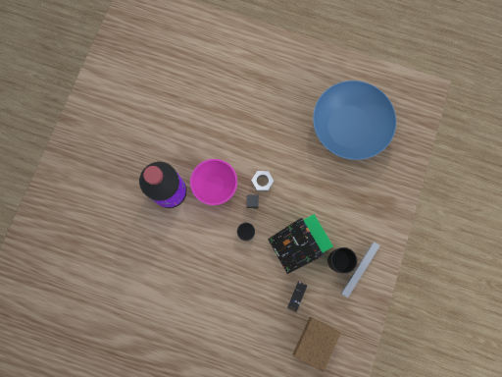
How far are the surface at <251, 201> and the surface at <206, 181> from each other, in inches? 4.1
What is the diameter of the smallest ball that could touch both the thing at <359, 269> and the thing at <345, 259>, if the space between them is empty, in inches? 0.6
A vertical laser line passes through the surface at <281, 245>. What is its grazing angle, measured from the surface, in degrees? 35
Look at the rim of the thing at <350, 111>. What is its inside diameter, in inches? 6.4
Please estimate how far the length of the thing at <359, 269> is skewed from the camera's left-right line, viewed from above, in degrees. 56
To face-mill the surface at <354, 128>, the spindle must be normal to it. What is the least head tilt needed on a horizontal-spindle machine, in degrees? 90
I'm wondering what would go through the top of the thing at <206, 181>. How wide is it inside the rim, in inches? 3.3
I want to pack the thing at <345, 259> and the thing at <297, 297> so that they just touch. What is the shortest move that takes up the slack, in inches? 2.2
